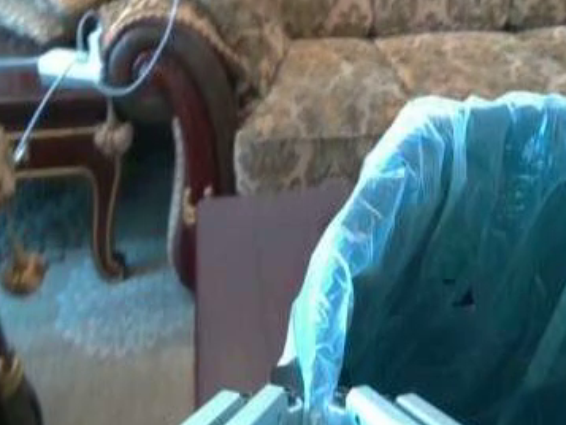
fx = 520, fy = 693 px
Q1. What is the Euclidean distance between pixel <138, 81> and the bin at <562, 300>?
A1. Approx. 1.20 m.

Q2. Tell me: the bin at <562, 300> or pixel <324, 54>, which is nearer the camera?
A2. The bin at <562, 300>.

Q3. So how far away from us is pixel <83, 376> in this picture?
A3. Approx. 1.40 m.

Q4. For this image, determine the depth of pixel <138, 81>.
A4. Approx. 1.30 m.

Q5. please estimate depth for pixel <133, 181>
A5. Approx. 1.51 m.

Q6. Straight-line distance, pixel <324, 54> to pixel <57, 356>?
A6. Approx. 1.08 m.

